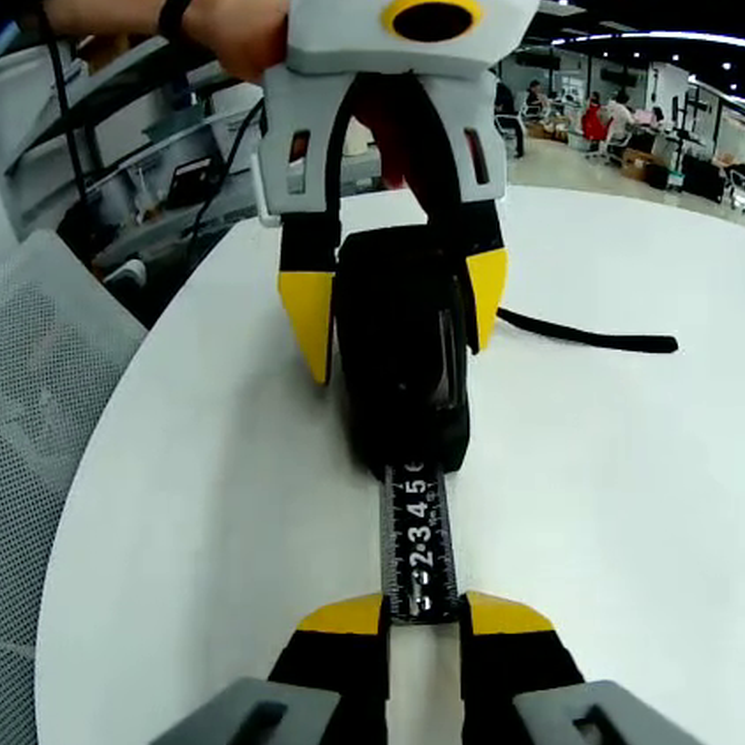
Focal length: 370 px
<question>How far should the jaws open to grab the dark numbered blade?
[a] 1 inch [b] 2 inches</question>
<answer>a</answer>
